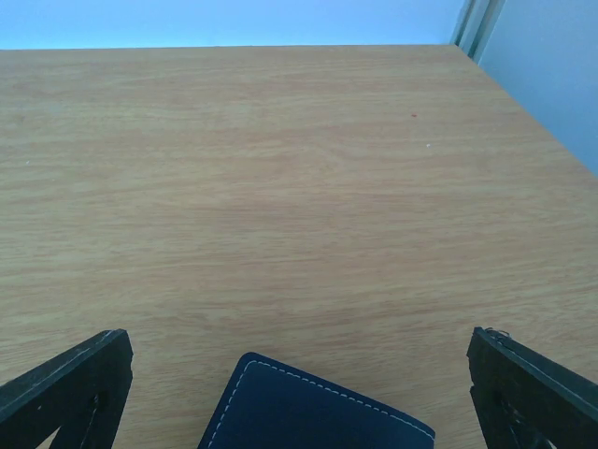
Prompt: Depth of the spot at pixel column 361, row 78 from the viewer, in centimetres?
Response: 34.4

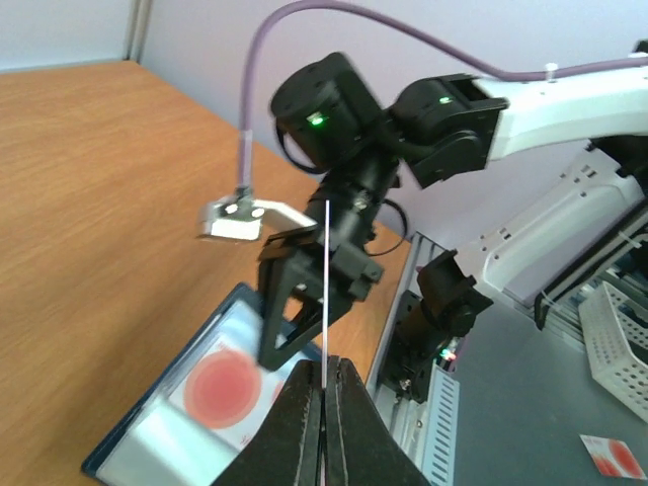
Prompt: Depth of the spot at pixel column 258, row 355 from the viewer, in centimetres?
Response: 28.4

